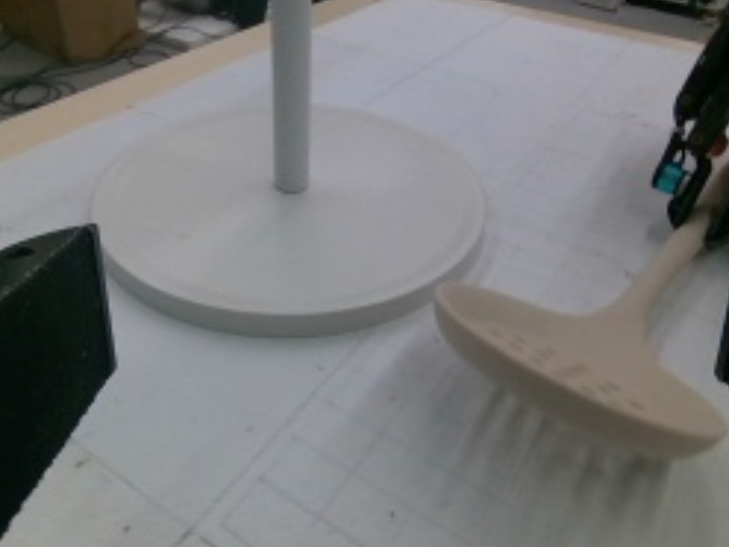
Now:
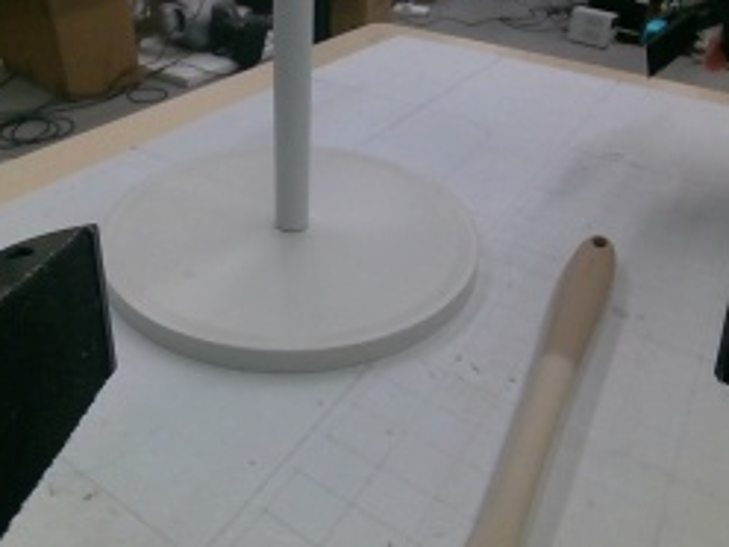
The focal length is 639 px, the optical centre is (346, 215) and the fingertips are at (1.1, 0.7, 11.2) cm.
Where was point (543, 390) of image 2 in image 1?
[552, 360]
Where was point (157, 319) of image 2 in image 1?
[152, 282]
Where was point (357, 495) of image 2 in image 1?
[358, 464]
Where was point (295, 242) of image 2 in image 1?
[295, 203]
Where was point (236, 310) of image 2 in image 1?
[233, 272]
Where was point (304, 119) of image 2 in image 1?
[303, 73]
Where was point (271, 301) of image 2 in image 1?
[270, 264]
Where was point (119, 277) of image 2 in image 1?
[112, 241]
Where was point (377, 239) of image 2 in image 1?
[381, 201]
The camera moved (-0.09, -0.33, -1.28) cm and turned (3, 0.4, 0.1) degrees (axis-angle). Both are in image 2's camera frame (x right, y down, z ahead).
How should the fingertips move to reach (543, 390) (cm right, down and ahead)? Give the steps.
Same point in image 1: (552, 360)
Lens distortion: small
Corrected for the turn = (552, 360) rotated by (-3, -0.4, -0.1) degrees = (550, 395)
Shift in x = 550 - 543 = 7 px, too small to triangulate
Estimated depth ≈ 27.0 cm
Right of the camera = (x - centre x) · depth / focal length = (543 - 346) · 27.0 / 639 = 8.3 cm
Down from the camera = (y - centre y) · depth / focal length = (390 - 215) · 27.0 / 639 = 7.4 cm
Offset = (right, down, depth) - fingertips = (8.3, 7.4, 27.0) - (1.1, 0.7, 11.2) = (7.2, 6.7, 15.8) cm
Would closing now pinch that exact spot? no
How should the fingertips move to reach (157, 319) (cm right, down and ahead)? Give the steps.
Same point in image 1: (152, 282)
Lens distortion: small
Corrected for the turn = (152, 282) rotated by (-3, -0.4, -0.1) degrees = (146, 317)
Shift in x = 146 - 157 = -11 px
Pixels from centre = 146 - 346 = -200 px
Depth = (focal length · move right - pixels from centre · move ahead) / shift = (639 · (-0.09) - (-200) · (-1.28)) / (-11) = (-57.51 - 256) / (-11) = -313.51 / (-11) = 28.5 cm
Right of the camera = (x - centre x) · depth / focal length = (157 - 346) · 28.5 / 639 = -8.4 cm
Down from the camera = (y - centre y) · depth / focal length = (319 - 215) · 28.5 / 639 = 4.6 cm
Offset = (right, down, depth) - fingertips = (-8.4, 4.6, 28.5) - (1.1, 0.7, 11.2) = (-9.5, 3.9, 17.3) cm
Would closing now pinch that exact spot? no
